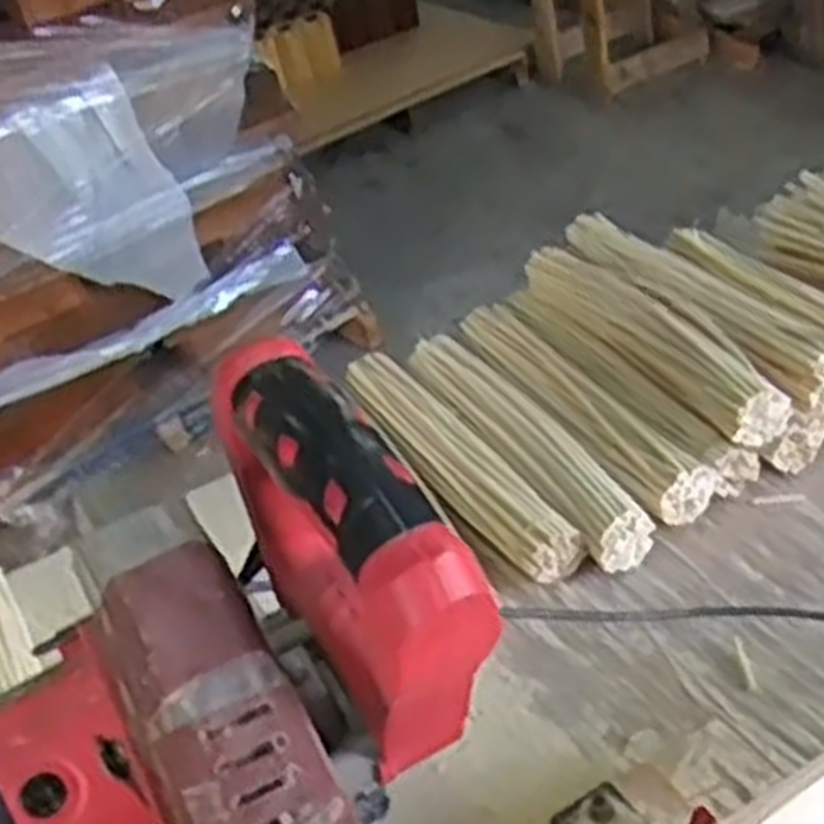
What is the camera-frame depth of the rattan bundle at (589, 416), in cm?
120.6
